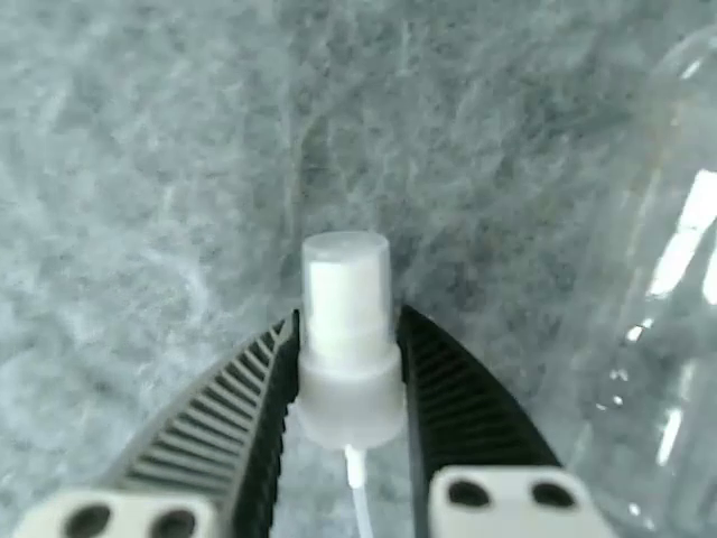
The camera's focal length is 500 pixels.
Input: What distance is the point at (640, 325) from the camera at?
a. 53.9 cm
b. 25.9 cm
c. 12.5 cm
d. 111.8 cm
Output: c.
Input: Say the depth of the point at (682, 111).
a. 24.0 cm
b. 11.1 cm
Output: b.
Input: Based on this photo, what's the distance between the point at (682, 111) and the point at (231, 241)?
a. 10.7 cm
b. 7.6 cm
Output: a.
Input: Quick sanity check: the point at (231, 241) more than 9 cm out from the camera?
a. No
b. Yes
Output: b.
